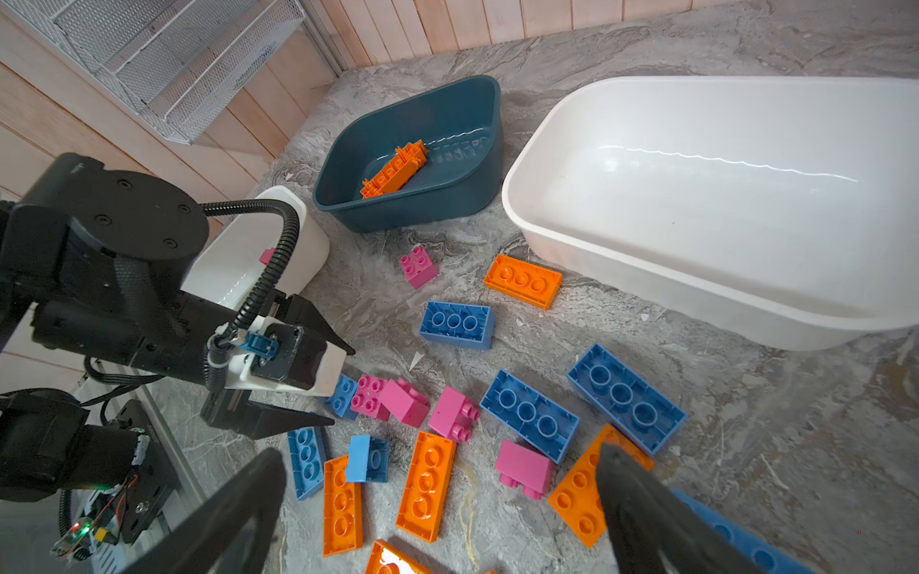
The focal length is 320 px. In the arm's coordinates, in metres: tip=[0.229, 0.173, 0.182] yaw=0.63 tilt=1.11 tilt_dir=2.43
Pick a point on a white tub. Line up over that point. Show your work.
White tub: at (729, 196)
Going straight down, the gripper lands at: (528, 488)
Offset right in the image ≈ 0.187 m
Offset up in the image ≈ 0.183 m
Image right, in the arm's axes = (cos(yaw), sin(yaw)) = (cos(0.63), sin(0.63)) = (0.808, 0.589)
Image up, in the arm's axes = (-sin(yaw), cos(yaw)) = (-0.589, 0.808)
Move = offset right × image right + offset up × image up = 0.187 × (0.808, 0.589) + 0.183 × (-0.589, 0.808) = (0.043, 0.258) m
Target = tip + move = (0.229, 0.173) + (0.043, 0.258) = (0.272, 0.431) m
Distance to move = √(0.043² + 0.258²) = 0.262 m
Lined up before moving (within 0.02 m)? 0.262 ≥ 0.02, so no
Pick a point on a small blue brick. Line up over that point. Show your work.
Small blue brick: at (537, 419)
Going straight down, the gripper lands at: (528, 488)
Offset right in the image ≈ 0.009 m
Offset up in the image ≈ 0.042 m
Image right, in the arm's axes = (cos(yaw), sin(yaw)) = (cos(0.63), sin(0.63)) = (0.808, 0.589)
Image up, in the arm's axes = (-sin(yaw), cos(yaw)) = (-0.589, 0.808)
Move = offset right × image right + offset up × image up = 0.009 × (0.808, 0.589) + 0.042 × (-0.589, 0.808) = (-0.017, 0.039) m
Target = tip + move = (0.229, 0.173) + (-0.017, 0.039) = (0.212, 0.212) m
Distance to move = √((-0.017)² + 0.039²) = 0.043 m
Lined up before moving (within 0.02 m)? 0.043 ≥ 0.02, so no
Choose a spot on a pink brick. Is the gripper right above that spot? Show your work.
Pink brick: at (454, 415)
Going straight down, the gripper lands at: (528, 488)
Offset right in the image ≈ -0.047 m
Offset up in the image ≈ 0.046 m
Image right, in the arm's axes = (cos(yaw), sin(yaw)) = (cos(0.63), sin(0.63)) = (0.808, 0.589)
Image up, in the arm's axes = (-sin(yaw), cos(yaw)) = (-0.589, 0.808)
Move = offset right × image right + offset up × image up = -0.047 × (0.808, 0.589) + 0.046 × (-0.589, 0.808) = (-0.065, 0.009) m
Target = tip + move = (0.229, 0.173) + (-0.065, 0.009) = (0.164, 0.182) m
Distance to move = √((-0.065)² + 0.009²) = 0.066 m
Lined up (within 0.02 m)? 0.066 ≥ 0.02, so no
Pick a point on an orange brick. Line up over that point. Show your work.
Orange brick: at (435, 449)
Going straight down, the gripper lands at: (528, 488)
Offset right in the image ≈ -0.072 m
Offset up in the image ≈ 0.028 m
Image right, in the arm's axes = (cos(yaw), sin(yaw)) = (cos(0.63), sin(0.63)) = (0.808, 0.589)
Image up, in the arm's axes = (-sin(yaw), cos(yaw)) = (-0.589, 0.808)
Move = offset right × image right + offset up × image up = -0.072 × (0.808, 0.589) + 0.028 × (-0.589, 0.808) = (-0.075, -0.020) m
Target = tip + move = (0.229, 0.173) + (-0.075, -0.020) = (0.154, 0.153) m
Distance to move = √((-0.075)² + (-0.020)²) = 0.078 m
Lined up before moving (within 0.02 m)? 0.078 ≥ 0.02, so no
